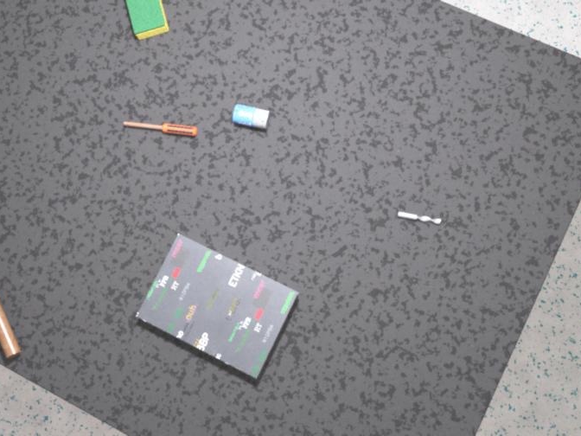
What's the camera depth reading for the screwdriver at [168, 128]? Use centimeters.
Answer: 117
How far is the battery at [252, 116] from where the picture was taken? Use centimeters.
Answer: 115
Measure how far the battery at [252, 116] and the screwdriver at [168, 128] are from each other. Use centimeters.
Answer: 16
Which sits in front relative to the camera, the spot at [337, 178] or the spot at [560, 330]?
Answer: spot at [337, 178]
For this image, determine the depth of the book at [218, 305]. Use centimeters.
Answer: 111
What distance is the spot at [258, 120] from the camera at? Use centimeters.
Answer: 115
